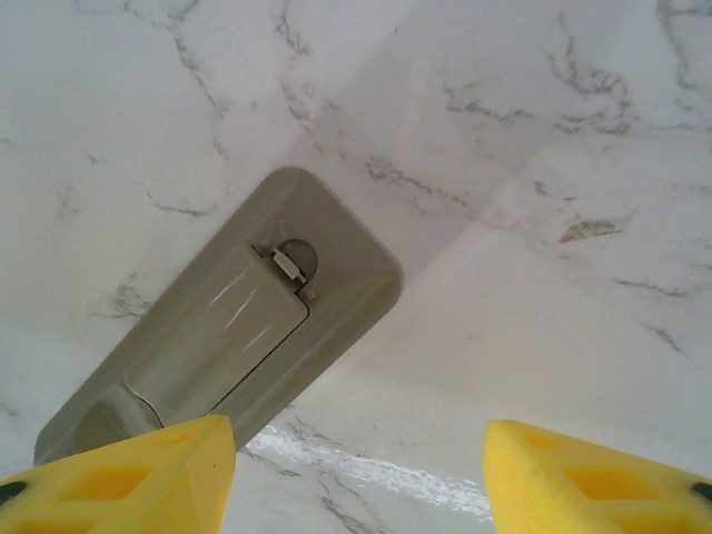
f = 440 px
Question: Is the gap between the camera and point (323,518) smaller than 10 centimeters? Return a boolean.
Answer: false

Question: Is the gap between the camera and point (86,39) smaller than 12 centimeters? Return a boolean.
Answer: false

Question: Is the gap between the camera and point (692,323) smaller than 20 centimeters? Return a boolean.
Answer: true

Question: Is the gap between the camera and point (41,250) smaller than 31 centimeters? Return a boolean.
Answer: true

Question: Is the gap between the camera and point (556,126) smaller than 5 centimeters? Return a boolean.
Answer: false

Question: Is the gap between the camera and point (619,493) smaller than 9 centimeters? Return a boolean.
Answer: true

